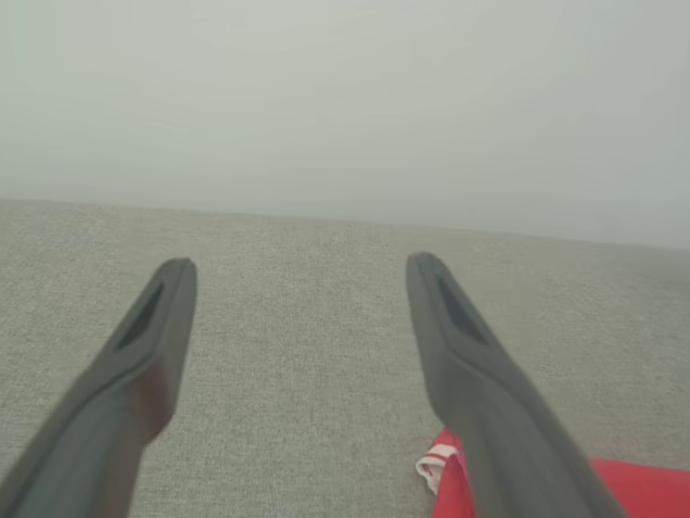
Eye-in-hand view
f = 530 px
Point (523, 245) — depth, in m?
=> Its depth is about 0.498 m.
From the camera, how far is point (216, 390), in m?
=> 0.295 m or so.
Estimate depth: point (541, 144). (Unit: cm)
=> About 66.3 cm from the camera.
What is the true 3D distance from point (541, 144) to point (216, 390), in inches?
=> About 20.9 in apart.
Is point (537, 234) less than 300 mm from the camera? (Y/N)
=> N.
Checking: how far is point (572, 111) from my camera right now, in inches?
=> Depth: 25.3 in.
